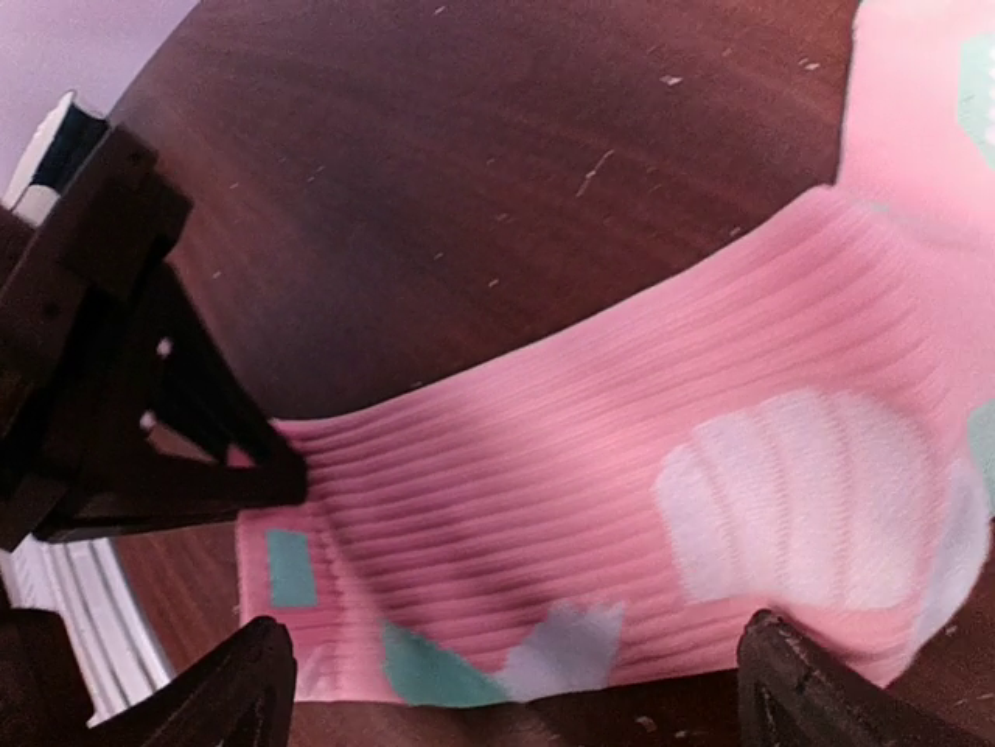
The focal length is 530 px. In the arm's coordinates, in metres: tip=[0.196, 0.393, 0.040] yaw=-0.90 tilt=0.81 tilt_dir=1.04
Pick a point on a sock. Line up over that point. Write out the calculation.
Sock: at (568, 517)
Where the gripper would land: (548, 634)
Gap right in the picture ≈ 0.005 m
Gap up in the picture ≈ 0.028 m
Picture right, in the arm's axes = (cos(yaw), sin(yaw)) = (cos(-0.90), sin(-0.90)) = (0.622, -0.783)
Picture up, in the arm's axes = (-sin(yaw), cos(yaw)) = (0.783, 0.622)
Move = gap right * picture right + gap up * picture up = 0.005 * (0.622, -0.783) + 0.028 * (0.783, 0.622) = (0.025, 0.014) m
Goal = tip + move = (0.196, 0.393) + (0.025, 0.014) = (0.221, 0.407) m
Length of the move = sqrt(0.025^2 + 0.014^2) = 0.029 m
Lined up before moving (within 0.02 m)? 0.029 >= 0.02, so no
